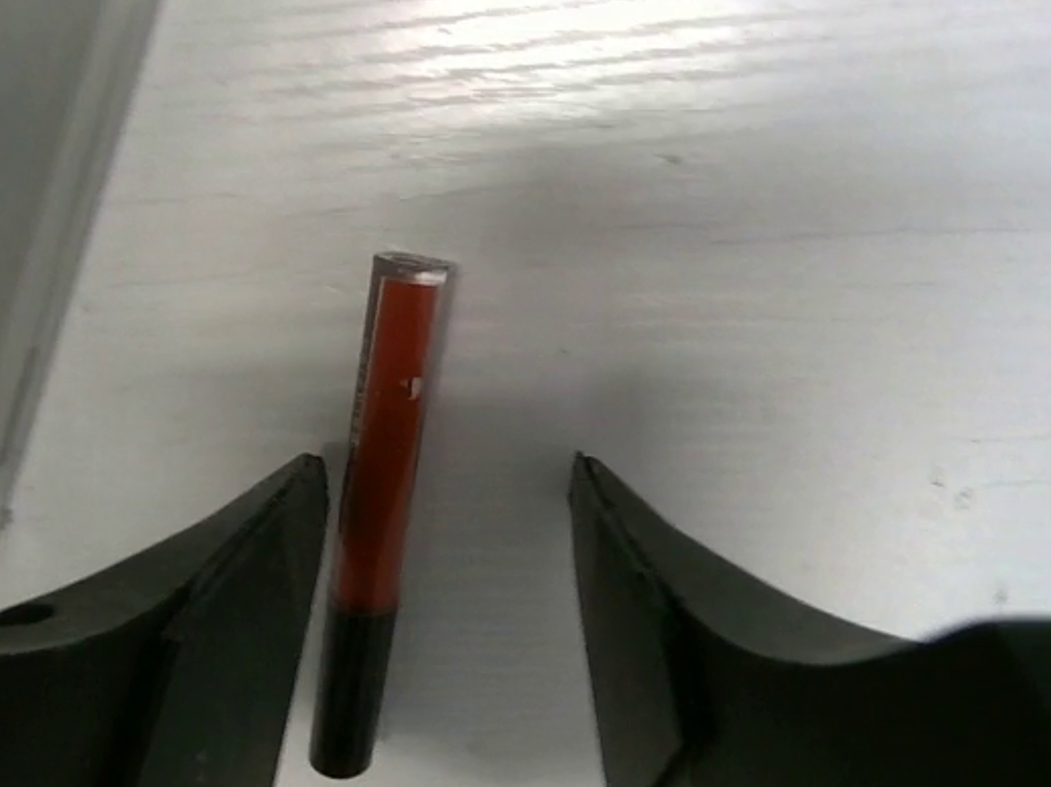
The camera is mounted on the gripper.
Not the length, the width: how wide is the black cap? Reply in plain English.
The black cap has a width of 0.012 metres.
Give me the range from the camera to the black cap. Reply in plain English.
The black cap appears at a camera distance of 0.154 metres.
